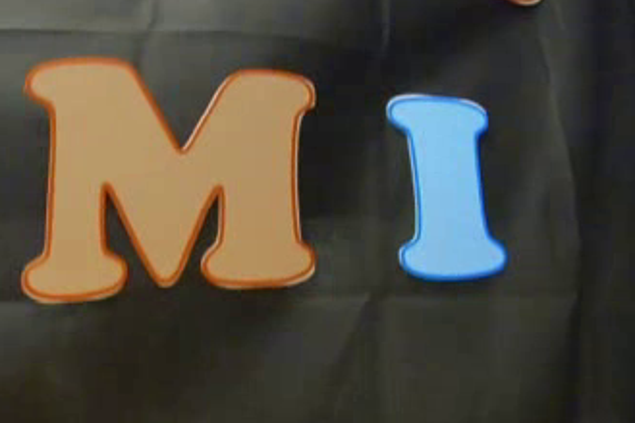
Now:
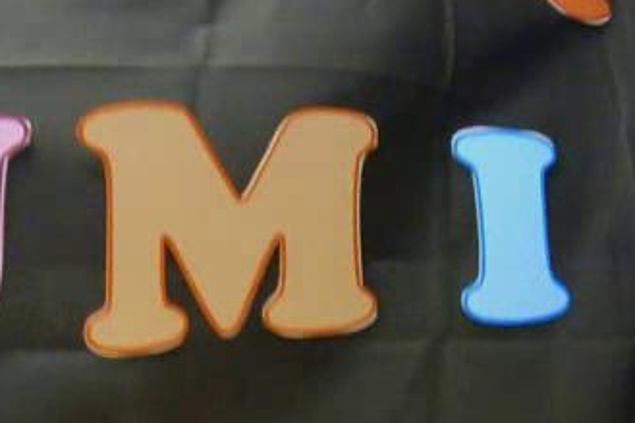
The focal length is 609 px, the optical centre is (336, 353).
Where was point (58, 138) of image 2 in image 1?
[6, 93]
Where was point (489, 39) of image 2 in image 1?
[424, 14]
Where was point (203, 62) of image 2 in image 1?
[149, 28]
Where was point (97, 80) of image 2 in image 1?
[46, 42]
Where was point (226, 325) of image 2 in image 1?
[165, 274]
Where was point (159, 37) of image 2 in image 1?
[108, 5]
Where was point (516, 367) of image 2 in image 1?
[455, 323]
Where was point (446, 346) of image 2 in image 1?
[385, 302]
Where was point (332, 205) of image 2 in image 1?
[272, 160]
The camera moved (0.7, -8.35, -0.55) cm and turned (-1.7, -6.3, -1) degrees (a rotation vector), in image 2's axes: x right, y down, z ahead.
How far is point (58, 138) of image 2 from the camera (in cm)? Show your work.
Match in image 1: (6, 93)
Lens distortion: too large to triangulate
Depth by eye ≈ 59.3 cm
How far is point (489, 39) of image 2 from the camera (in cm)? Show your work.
Match in image 1: (424, 14)
Lens distortion: too large to triangulate
Depth by eye ≈ 72.2 cm
